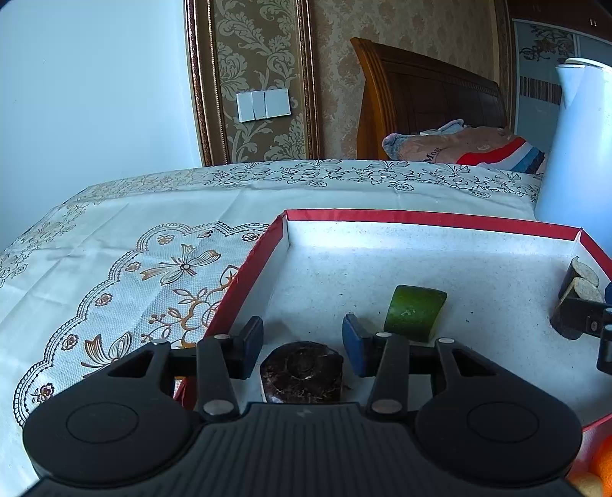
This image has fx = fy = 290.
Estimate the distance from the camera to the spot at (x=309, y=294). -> 20.5 centimetres
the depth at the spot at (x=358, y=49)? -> 88.6 centimetres
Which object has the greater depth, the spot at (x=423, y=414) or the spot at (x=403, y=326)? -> the spot at (x=403, y=326)
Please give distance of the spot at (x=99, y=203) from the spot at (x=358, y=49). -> 102.6 centimetres
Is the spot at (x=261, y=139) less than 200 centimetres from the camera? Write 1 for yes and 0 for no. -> 1
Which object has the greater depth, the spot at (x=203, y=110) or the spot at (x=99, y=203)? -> the spot at (x=203, y=110)
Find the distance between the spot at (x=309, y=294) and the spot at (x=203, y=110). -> 69.6 centimetres
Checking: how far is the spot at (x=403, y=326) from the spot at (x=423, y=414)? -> 10.0 centimetres
